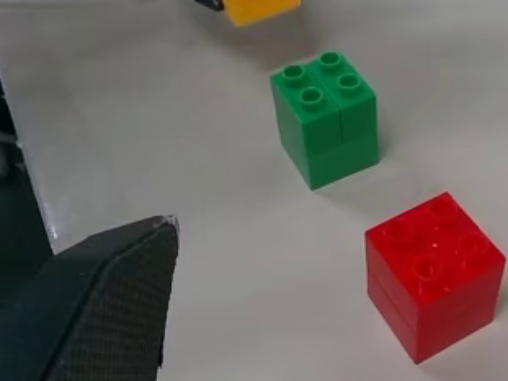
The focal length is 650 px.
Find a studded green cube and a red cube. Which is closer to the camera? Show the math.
Studded green cube: pixel (324, 100), depth ~ 23.3 cm
Red cube: pixel (433, 267), depth ~ 18.4 cm
Comparison: 18.4 < 23.3
Closer: red cube
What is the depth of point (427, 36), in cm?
31.0
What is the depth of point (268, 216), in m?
0.245
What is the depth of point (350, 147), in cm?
24.8
